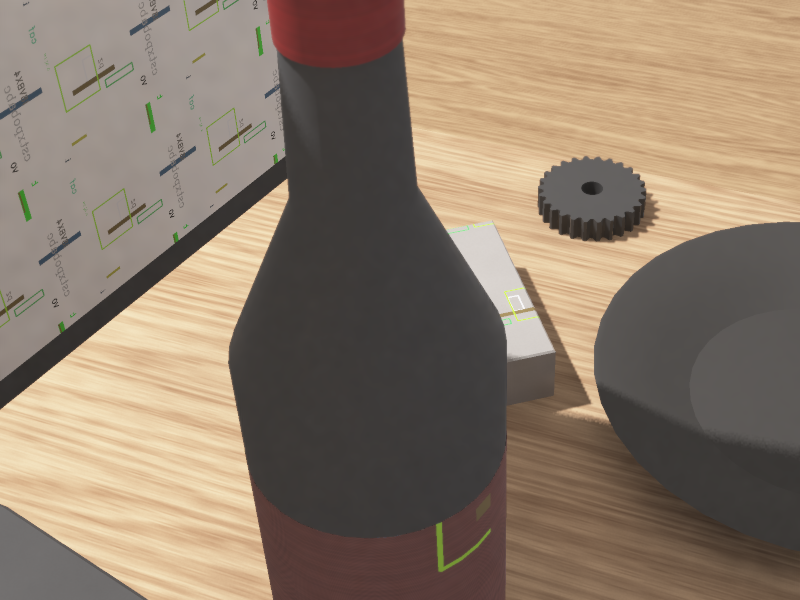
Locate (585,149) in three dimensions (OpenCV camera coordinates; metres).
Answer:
(0.281, -0.228, 2.035)

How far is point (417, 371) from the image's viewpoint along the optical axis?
33.5cm

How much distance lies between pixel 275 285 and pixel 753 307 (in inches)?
13.95

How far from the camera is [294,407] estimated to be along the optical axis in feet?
1.114

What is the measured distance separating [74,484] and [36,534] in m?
0.036

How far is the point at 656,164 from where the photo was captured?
1.999m

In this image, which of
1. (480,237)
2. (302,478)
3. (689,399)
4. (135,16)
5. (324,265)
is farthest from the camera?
(480,237)

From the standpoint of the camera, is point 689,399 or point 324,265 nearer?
point 324,265

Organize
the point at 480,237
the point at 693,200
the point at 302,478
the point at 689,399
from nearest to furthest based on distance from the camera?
1. the point at 302,478
2. the point at 689,399
3. the point at 480,237
4. the point at 693,200

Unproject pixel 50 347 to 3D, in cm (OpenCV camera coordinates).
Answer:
(-11.6, 1.6, 44.8)

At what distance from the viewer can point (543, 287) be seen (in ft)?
2.152

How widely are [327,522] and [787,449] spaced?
27.6 centimetres

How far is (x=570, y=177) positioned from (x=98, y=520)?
298mm

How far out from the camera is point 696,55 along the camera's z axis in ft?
7.249

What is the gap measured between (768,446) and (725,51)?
1.752 meters

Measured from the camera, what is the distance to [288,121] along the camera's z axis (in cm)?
30.8

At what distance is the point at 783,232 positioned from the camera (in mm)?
647

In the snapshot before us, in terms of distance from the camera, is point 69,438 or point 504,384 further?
point 69,438

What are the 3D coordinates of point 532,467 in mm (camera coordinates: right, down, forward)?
(56, 71, 573)

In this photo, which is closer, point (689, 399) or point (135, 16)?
point (135, 16)

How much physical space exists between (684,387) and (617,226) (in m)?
0.113

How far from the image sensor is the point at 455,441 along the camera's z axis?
34.8 cm

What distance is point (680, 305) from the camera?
0.624 m
